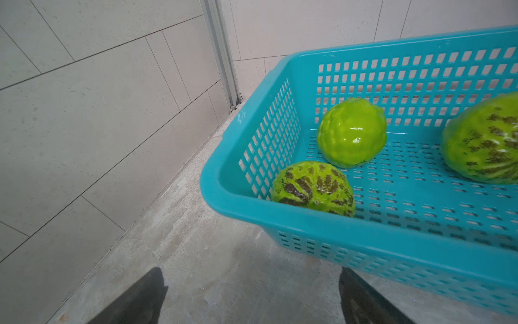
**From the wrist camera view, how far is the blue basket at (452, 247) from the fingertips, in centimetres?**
About 8.1 centimetres

